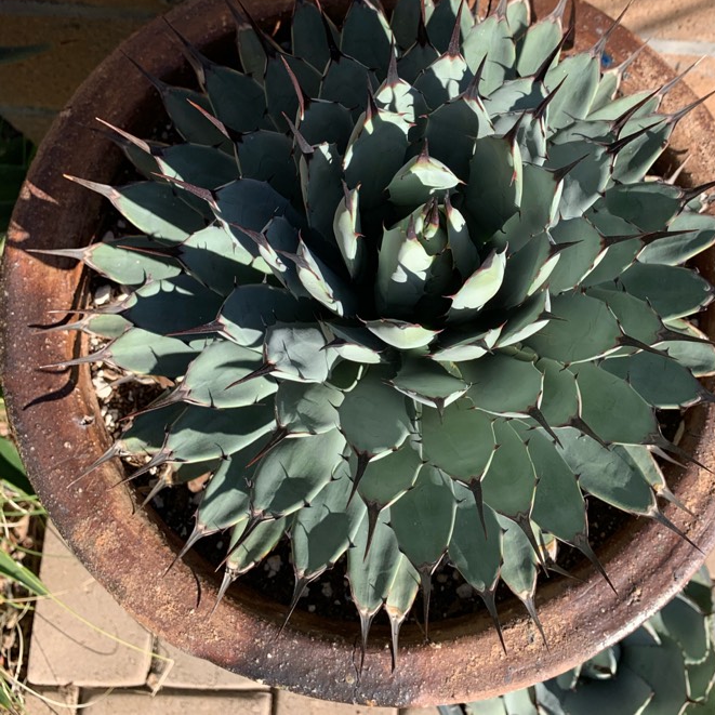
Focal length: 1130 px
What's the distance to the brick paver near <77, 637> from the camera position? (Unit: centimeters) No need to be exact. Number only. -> 81
